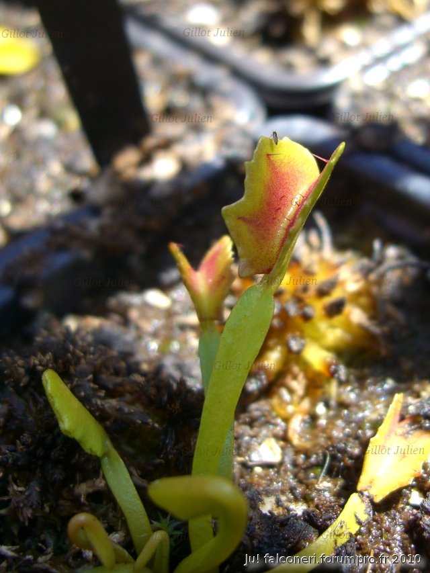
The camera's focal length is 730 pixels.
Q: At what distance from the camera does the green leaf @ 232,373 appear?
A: about 0.067 m
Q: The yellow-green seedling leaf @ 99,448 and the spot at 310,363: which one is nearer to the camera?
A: the yellow-green seedling leaf @ 99,448
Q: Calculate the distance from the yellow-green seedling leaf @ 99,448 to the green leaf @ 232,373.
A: about 0.015 m
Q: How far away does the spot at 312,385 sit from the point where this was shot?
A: about 0.091 m
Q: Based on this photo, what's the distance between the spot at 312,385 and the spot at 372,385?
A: about 0.007 m
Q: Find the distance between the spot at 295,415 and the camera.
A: about 0.088 m
